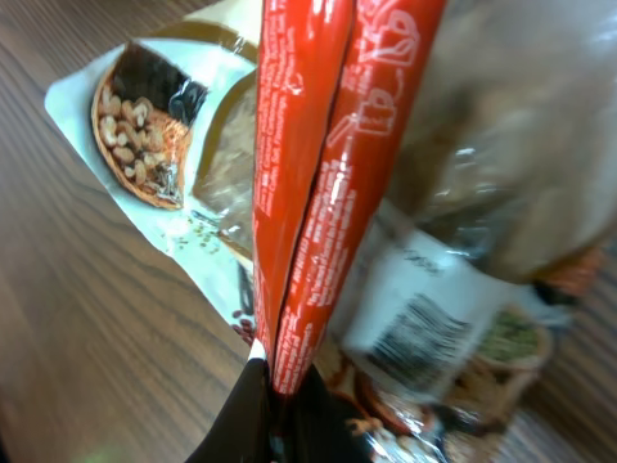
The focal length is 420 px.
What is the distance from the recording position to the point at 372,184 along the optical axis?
62 mm

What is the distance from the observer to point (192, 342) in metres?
0.157

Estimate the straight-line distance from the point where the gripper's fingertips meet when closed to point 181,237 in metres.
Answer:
0.046

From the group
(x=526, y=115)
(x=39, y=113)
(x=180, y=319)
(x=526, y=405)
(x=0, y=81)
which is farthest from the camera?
(x=0, y=81)

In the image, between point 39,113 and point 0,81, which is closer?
point 39,113

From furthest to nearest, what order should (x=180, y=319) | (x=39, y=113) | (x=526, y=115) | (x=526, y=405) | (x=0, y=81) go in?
(x=0, y=81) > (x=39, y=113) > (x=180, y=319) > (x=526, y=405) > (x=526, y=115)

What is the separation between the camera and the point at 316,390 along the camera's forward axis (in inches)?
3.01

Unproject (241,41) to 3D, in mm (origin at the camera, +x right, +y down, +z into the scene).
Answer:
(-17, -47, 102)

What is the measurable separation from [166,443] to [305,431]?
12.9 cm

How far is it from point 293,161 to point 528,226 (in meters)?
0.044

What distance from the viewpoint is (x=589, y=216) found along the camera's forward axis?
0.242ft

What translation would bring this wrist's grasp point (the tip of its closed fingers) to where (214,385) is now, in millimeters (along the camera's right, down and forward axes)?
(-30, 22, 57)

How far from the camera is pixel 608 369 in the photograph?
9.2 cm

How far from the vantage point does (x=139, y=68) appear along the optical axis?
0.108m

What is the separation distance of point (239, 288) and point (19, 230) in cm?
18.6

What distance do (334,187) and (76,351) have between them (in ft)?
0.627

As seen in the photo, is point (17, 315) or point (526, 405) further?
point (17, 315)

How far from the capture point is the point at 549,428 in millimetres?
98

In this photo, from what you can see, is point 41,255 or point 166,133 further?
point 41,255

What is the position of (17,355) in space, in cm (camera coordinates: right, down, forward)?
(-16.8, 7.1, 23.0)

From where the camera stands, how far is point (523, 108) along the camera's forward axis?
0.073 meters

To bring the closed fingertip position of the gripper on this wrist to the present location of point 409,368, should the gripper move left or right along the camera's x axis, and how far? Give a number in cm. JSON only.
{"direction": "right", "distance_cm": 2.7}

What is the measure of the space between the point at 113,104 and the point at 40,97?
0.438 ft

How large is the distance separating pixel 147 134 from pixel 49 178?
130 millimetres

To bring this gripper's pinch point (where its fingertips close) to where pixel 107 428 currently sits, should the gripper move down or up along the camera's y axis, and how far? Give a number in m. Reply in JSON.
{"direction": "down", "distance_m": 0.056}

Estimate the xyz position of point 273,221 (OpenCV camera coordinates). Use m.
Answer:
(-0.006, -0.002, 0.070)

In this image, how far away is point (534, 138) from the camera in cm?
7.3
